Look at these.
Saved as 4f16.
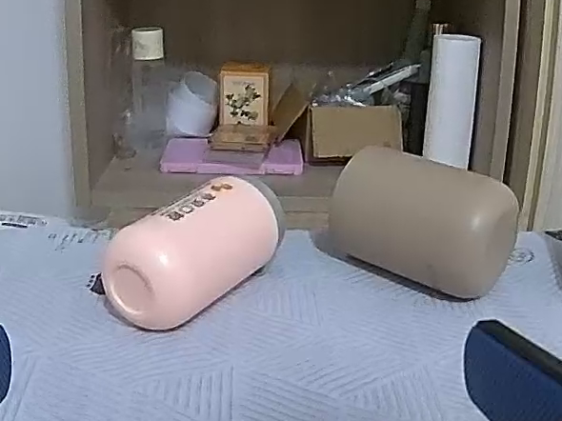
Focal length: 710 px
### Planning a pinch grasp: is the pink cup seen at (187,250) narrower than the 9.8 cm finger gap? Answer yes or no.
yes

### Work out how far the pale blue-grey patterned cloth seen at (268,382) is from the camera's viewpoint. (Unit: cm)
34.1 cm

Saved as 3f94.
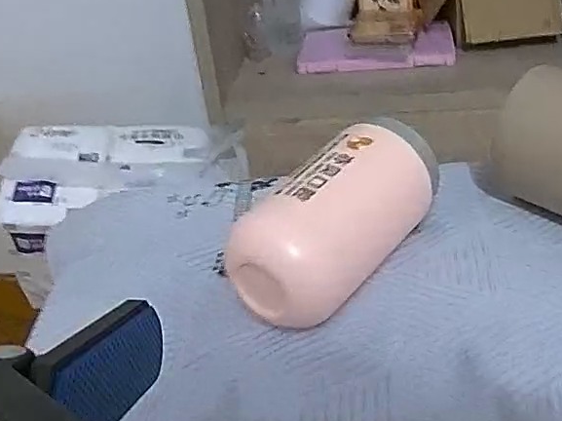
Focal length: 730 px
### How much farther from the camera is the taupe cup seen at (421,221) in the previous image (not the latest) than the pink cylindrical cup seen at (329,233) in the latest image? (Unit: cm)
9.6 cm

